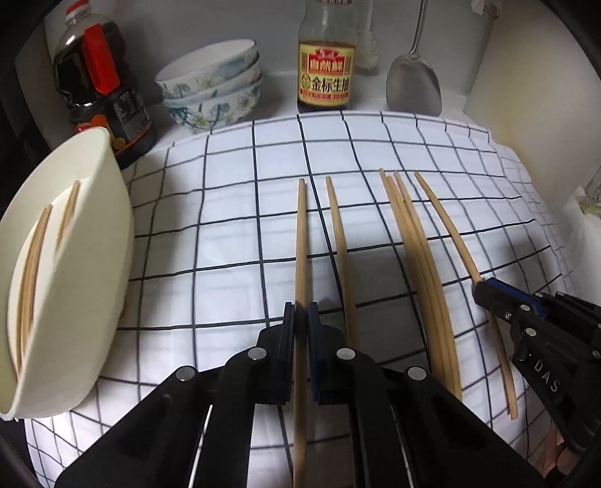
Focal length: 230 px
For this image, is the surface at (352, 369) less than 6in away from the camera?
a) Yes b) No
a) Yes

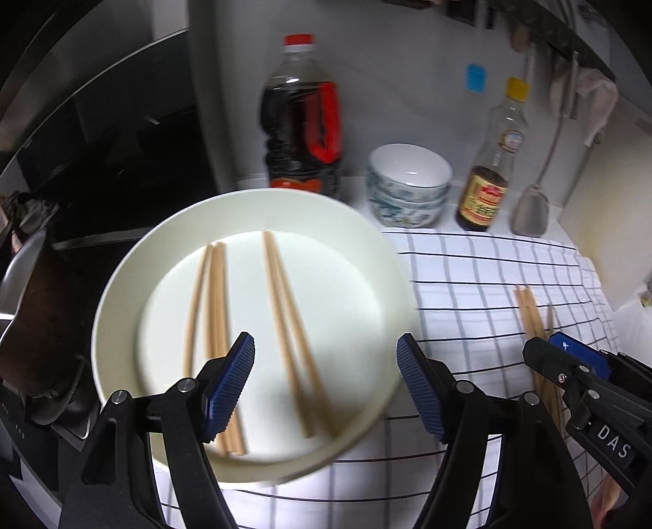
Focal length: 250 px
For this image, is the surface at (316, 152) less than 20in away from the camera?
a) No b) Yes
b) Yes

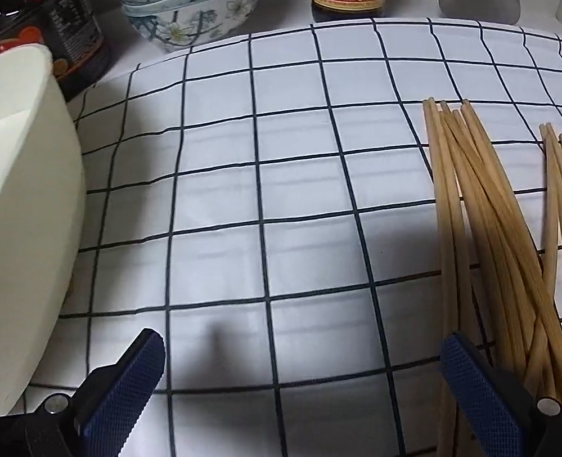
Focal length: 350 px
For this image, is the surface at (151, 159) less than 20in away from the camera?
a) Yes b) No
a) Yes

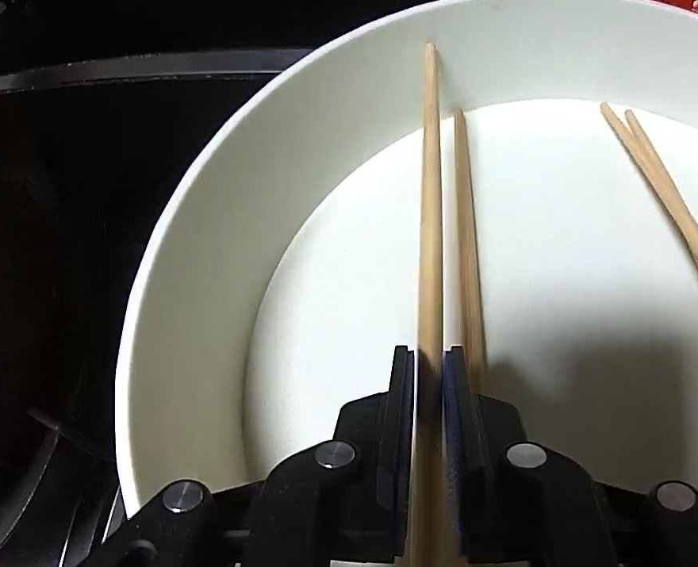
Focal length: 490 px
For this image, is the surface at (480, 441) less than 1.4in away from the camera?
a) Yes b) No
b) No

